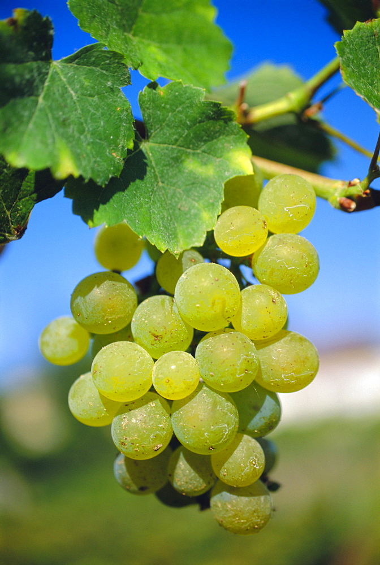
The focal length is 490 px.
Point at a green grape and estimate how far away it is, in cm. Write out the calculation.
Pixel: (204, 420)
Opposite edges: (173, 430), (237, 410)
Size in the image = sqrt((237 - 173)^2 + (430 - 410)^2) = 67 px
True size ≈ 1.6 cm
Depth = focal length * true size / size in the image = 490 * 1.6 / 67 = 11.7 cm
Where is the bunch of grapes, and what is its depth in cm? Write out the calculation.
Pixel: (195, 352)
Opposite edges: (159, 496), (255, 177)
Size in the image = sqrt((255 - 159)^2 + (496 - 177)^2) = 333 px
True size ≈ 8.7 cm
Depth = focal length * true size / size in the image = 490 * 8.7 / 333 = 12.8 cm
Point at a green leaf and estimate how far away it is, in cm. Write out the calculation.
Pixel: (171, 169)
Opposite edges: (113, 224), (223, 108)
Size in the image = sqrt((223 - 113)^2 + (224 - 108)^2) = 160 px
True size ≈ 4.1 cm
Depth = focal length * true size / size in the image = 490 * 4.1 / 160 = 12.6 cm
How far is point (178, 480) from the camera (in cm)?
13.2
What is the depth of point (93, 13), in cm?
12.3
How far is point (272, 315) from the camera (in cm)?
12.4
